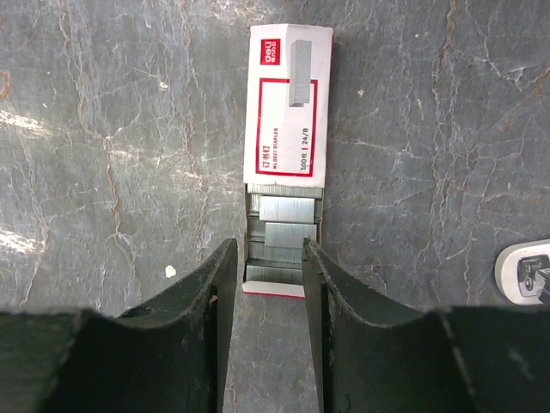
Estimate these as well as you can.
Q: Which is farther out, the surface at (259,30) or the surface at (178,129)?
A: surface at (178,129)
Q: how far away is the surface at (178,129) from the surface at (32,268)
Measure in meters.
A: 0.12
Q: Looking at this photo, what's the depth of the surface at (53,91)? Measure in meters.
A: 0.17
Q: Depth estimate for the surface at (94,200), please. Measure in meters.
A: 0.18
Q: What's the depth of the surface at (519,253) in this frame? Measure in meters.
A: 0.16
